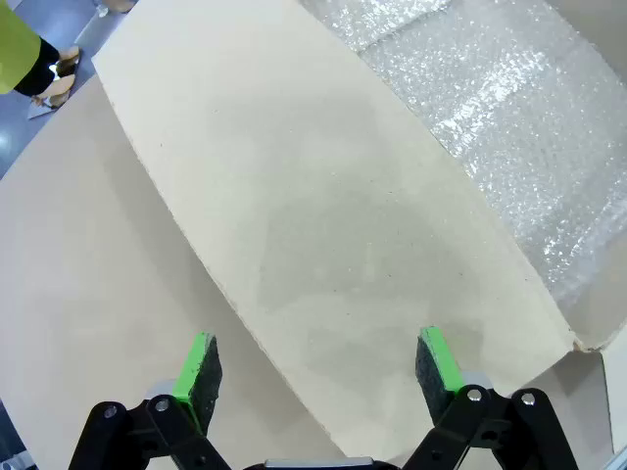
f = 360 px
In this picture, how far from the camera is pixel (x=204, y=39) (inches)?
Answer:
about 6.8 in
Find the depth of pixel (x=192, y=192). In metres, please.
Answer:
about 0.178 m
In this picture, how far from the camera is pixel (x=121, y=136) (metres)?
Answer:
about 0.271 m
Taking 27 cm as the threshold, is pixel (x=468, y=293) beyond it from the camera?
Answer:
no
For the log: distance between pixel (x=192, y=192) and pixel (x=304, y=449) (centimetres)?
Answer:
about 19.6 cm
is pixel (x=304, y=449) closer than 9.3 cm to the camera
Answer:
no
